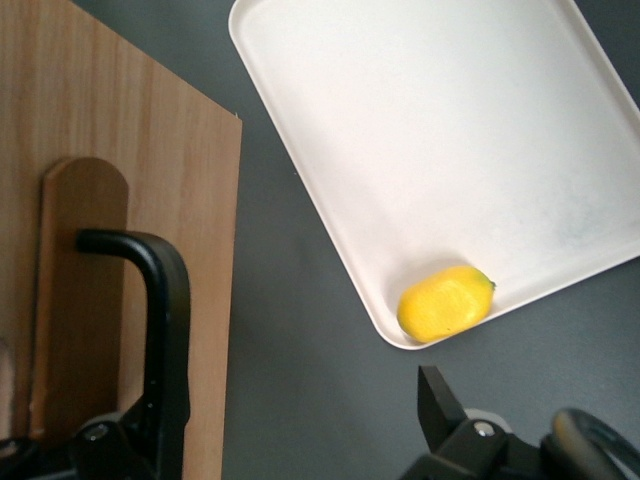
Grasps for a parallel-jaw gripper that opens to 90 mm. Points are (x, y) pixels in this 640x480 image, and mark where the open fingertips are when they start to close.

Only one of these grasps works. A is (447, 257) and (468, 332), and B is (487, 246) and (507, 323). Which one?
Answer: A

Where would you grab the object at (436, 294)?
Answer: [[426, 262], [462, 336]]

